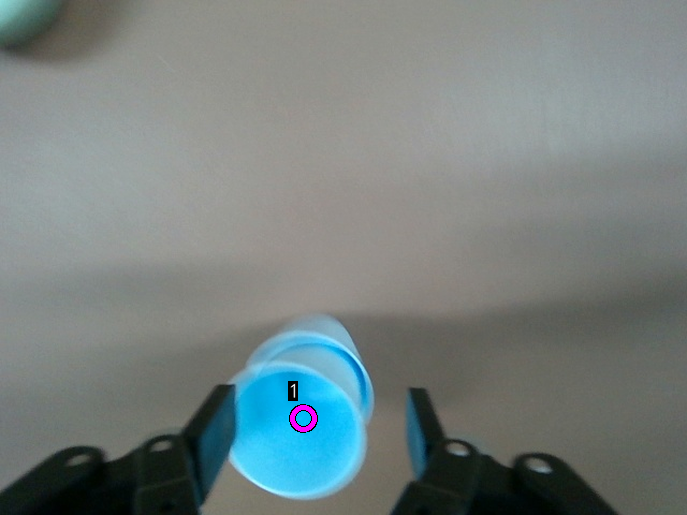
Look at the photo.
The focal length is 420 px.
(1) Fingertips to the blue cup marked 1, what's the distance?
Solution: 4.8 centimeters away.
